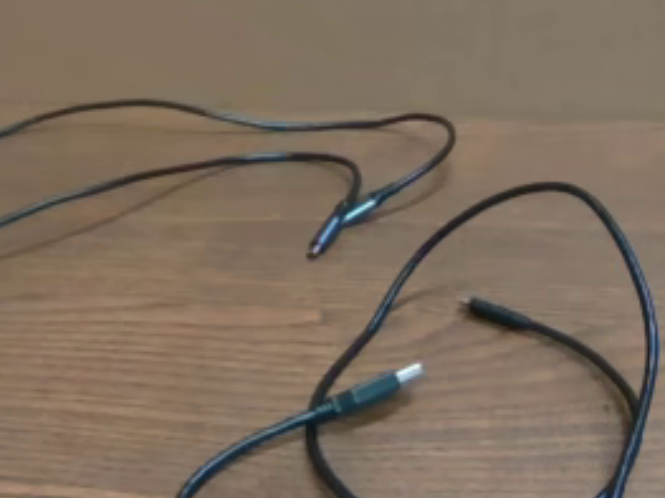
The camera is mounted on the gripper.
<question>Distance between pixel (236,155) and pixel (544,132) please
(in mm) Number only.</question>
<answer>219</answer>
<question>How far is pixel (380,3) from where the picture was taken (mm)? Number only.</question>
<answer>585</answer>
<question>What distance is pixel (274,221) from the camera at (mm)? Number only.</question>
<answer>491</answer>
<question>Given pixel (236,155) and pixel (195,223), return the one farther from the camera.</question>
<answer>pixel (236,155)</answer>
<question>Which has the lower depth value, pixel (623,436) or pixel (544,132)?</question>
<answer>pixel (623,436)</answer>
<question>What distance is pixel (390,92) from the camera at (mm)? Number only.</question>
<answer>618</answer>
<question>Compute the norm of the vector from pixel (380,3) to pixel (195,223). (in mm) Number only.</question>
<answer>219</answer>
